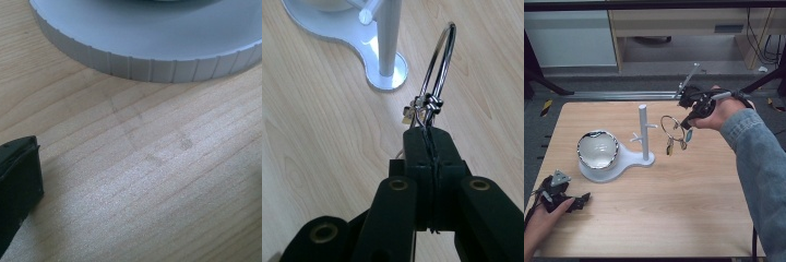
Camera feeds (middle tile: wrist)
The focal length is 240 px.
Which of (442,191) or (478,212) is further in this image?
(442,191)

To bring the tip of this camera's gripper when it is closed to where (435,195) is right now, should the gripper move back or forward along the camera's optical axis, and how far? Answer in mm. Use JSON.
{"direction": "back", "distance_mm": 28}

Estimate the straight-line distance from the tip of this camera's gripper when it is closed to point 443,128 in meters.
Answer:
0.227

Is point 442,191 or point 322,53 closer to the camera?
point 442,191

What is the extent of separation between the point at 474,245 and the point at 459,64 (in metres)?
0.315

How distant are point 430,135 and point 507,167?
0.257 m

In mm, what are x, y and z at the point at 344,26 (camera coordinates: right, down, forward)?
(-67, -145, 331)

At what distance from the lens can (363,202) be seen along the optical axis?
0.318 m

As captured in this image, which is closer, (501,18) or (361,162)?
(361,162)

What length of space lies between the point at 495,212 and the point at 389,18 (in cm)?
18.1

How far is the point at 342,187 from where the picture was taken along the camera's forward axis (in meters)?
0.318

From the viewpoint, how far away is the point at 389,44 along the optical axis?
0.783 ft

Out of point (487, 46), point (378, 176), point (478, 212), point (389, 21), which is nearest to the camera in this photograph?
point (478, 212)

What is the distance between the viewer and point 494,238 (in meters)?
0.051

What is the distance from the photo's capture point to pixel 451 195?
0.083m

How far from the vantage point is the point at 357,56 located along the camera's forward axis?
0.336 meters

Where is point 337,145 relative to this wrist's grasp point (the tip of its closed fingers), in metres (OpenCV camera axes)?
(-0.088, 0.013, 0.211)

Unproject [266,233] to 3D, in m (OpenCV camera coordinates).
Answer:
(-0.160, 0.130, 0.308)

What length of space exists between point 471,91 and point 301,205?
0.916 feet

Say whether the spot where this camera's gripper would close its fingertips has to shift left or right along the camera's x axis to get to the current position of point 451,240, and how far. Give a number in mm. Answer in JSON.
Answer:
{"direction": "right", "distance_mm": 65}

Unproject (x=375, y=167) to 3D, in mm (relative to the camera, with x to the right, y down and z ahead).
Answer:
(-24, 49, 323)

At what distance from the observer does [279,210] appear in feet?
1.021

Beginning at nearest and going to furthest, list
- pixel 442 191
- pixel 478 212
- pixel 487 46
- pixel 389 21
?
1. pixel 478 212
2. pixel 442 191
3. pixel 389 21
4. pixel 487 46

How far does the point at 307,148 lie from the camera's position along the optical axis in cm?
32.1

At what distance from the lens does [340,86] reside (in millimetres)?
331

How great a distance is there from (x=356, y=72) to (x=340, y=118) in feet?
0.224

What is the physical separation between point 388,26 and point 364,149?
0.554 feet
